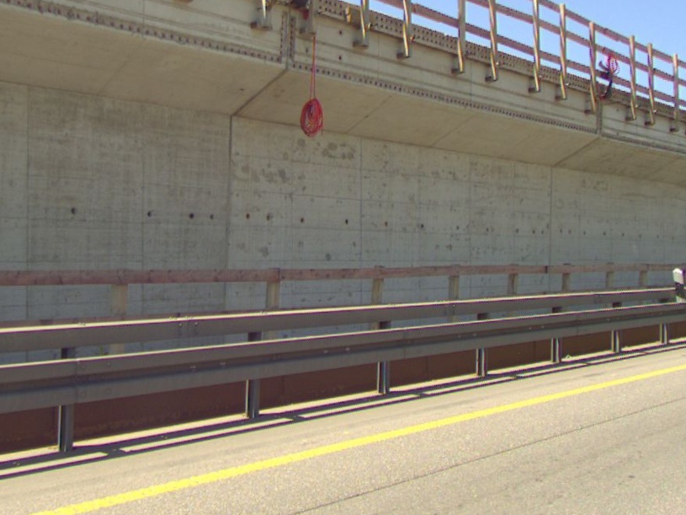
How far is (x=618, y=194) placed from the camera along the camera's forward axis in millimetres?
22523

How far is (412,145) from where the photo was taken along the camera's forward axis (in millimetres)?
15615

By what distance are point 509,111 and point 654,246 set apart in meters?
9.78

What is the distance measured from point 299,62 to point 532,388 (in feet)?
17.1

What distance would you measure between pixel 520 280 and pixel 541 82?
12.9 ft

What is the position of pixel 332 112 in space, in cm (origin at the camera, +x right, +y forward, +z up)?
(-20, 1336, 219)

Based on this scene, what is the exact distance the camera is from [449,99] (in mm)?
14564

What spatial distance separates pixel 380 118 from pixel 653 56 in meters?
9.94

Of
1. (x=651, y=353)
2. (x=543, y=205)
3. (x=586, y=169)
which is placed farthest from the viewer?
(x=586, y=169)

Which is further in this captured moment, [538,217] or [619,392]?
[538,217]

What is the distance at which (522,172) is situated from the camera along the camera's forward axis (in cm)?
1882

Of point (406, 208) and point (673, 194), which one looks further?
point (673, 194)

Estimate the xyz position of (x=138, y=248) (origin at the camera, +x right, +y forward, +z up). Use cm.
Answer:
(-269, 1076, 11)

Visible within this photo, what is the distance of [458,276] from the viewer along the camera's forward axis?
14066mm

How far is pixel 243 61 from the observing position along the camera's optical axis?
10969 mm

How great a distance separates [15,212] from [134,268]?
1869 mm

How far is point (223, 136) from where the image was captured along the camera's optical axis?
39.1 ft

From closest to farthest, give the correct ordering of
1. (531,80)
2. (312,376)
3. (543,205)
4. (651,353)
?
(312,376), (651,353), (531,80), (543,205)

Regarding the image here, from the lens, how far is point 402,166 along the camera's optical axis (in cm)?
1541

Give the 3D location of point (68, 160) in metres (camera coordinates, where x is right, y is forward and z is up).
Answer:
(-3.37, 9.90, 1.15)

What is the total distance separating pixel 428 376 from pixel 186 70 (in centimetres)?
483

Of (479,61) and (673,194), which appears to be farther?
(673,194)

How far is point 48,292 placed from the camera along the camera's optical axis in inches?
381
